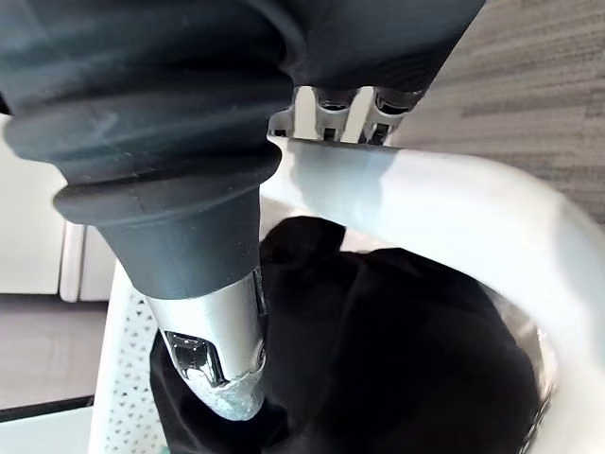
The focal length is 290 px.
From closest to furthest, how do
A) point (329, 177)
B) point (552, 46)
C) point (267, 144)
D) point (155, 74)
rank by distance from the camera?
1. point (155, 74)
2. point (267, 144)
3. point (329, 177)
4. point (552, 46)

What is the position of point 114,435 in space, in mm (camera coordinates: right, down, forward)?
(-127, 140, 199)

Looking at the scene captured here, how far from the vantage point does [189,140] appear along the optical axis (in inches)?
1.80

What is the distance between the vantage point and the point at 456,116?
0.601 meters

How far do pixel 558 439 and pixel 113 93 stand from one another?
0.346 ft

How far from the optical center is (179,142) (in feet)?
0.148

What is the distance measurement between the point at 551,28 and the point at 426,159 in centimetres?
68.6

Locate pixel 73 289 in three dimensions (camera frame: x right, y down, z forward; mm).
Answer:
(-259, 62, 331)

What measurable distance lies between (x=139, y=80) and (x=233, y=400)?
75 mm

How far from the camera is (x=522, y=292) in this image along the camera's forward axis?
62 mm

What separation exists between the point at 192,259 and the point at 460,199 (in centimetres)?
5.9

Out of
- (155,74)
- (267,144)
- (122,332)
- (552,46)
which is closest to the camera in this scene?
(155,74)

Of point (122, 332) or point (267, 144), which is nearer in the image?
point (267, 144)

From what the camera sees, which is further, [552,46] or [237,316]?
[552,46]

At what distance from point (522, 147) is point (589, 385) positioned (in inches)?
23.66

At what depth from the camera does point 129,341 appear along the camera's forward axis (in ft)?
0.632

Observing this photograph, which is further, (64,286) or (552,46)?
(552,46)

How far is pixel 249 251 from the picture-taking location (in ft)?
0.210

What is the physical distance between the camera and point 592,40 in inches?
17.52

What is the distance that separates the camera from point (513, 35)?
21.00 inches

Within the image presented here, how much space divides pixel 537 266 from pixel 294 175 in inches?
2.79

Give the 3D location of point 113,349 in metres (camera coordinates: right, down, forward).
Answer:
(-0.121, 0.075, 0.189)

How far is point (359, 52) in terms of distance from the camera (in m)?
0.074
